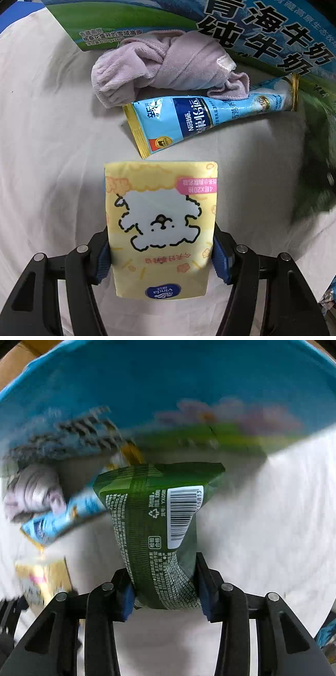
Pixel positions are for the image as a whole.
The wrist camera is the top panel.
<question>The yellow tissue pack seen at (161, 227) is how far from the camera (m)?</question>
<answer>0.078 m.</answer>
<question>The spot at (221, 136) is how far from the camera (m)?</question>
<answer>0.126 m.</answer>
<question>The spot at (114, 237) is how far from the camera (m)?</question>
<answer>0.076 m.</answer>
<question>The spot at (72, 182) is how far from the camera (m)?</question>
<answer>0.122 m.</answer>
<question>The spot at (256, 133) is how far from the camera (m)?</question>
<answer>0.126 m.</answer>
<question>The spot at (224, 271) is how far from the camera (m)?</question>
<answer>0.064 m.</answer>
